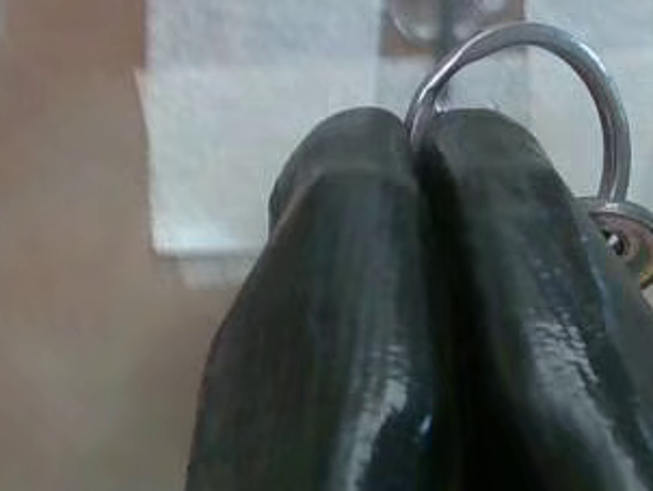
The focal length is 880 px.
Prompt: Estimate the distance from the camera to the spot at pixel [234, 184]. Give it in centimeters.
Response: About 11.9 cm from the camera.

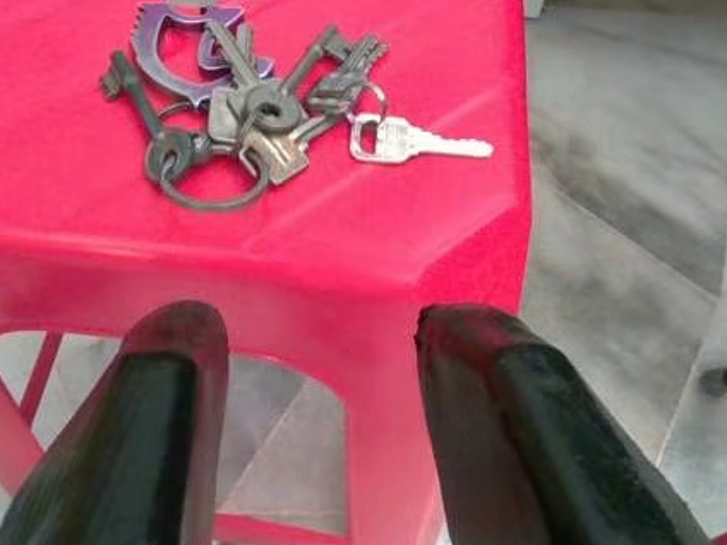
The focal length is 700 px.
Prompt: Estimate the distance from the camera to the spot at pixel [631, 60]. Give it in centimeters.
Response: About 92.6 cm from the camera.

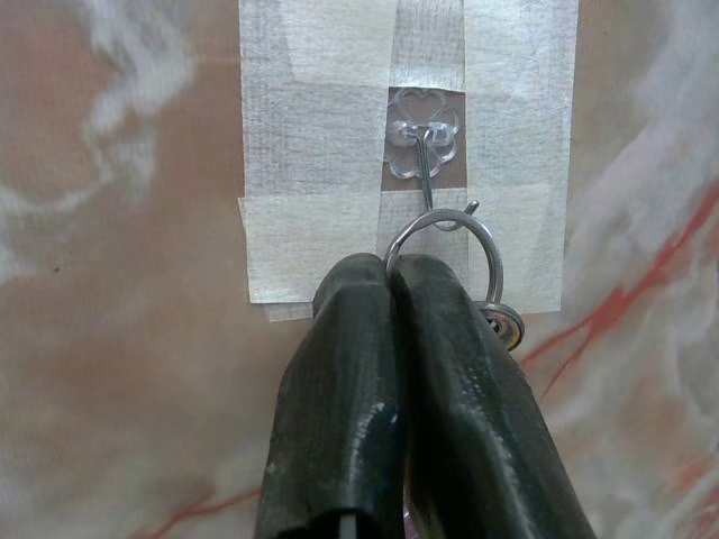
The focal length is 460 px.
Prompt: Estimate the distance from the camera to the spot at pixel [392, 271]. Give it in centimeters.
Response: About 10.8 cm from the camera.

